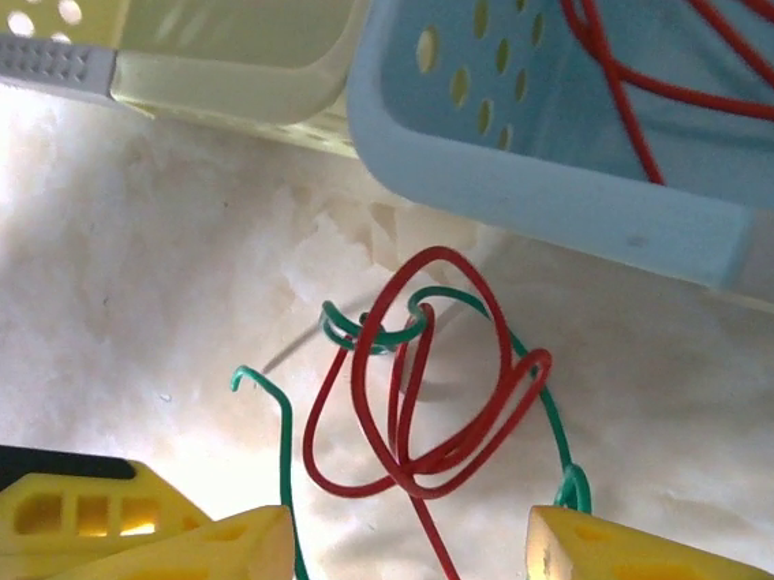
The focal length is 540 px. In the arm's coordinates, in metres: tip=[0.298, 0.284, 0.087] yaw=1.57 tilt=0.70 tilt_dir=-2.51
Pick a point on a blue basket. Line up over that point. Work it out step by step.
Blue basket: at (483, 119)
Going straight down, the gripper lands at: (519, 469)
Offset right in the picture ≈ 0.006 m (as if seen from straight overhead; perspective puts the point's pixel left of the landing spot)
Offset up in the picture ≈ 0.088 m
Picture right, in the arm's axes = (cos(yaw), sin(yaw)) = (cos(1.57), sin(1.57)) = (0.001, 1.000)
Picture up, in the arm's axes = (-sin(yaw), cos(yaw)) = (-1.000, 0.001)
Move = offset right * picture right + offset up * picture up = 0.006 * (0.001, 1.000) + 0.088 * (-1.000, 0.001) = (-0.088, 0.006) m
Goal = tip + move = (0.298, 0.284) + (-0.088, 0.006) = (0.210, 0.290) m
Distance to move = sqrt((-0.088)^2 + 0.006^2) = 0.088 m
Lined up before moving (within 0.02 m)? 0.088 >= 0.02, so no
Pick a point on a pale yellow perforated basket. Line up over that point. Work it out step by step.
Pale yellow perforated basket: at (232, 44)
Going straight down, the gripper lands at: (519, 469)
Offset right in the picture ≈ -0.108 m
Offset up in the picture ≈ 0.161 m
Picture right, in the arm's axes = (cos(yaw), sin(yaw)) = (cos(1.57), sin(1.57)) = (0.001, 1.000)
Picture up, in the arm's axes = (-sin(yaw), cos(yaw)) = (-1.000, 0.001)
Move = offset right * picture right + offset up * picture up = -0.108 * (0.001, 1.000) + 0.161 * (-1.000, 0.001) = (-0.161, -0.108) m
Goal = tip + move = (0.298, 0.284) + (-0.161, -0.108) = (0.137, 0.176) m
Distance to move = sqrt((-0.161)^2 + (-0.108)^2) = 0.194 m
Lined up before moving (within 0.02 m)? 0.194 >= 0.02, so no
